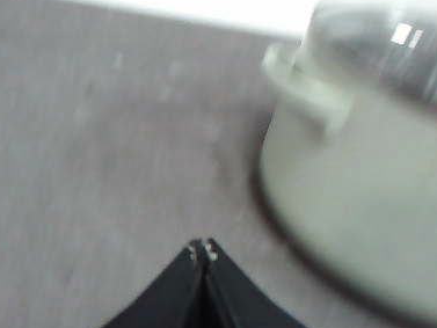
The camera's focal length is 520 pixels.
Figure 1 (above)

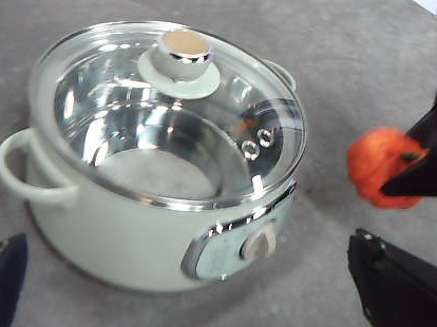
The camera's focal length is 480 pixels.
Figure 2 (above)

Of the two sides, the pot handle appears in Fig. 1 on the right.
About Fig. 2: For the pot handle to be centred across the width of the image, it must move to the right.
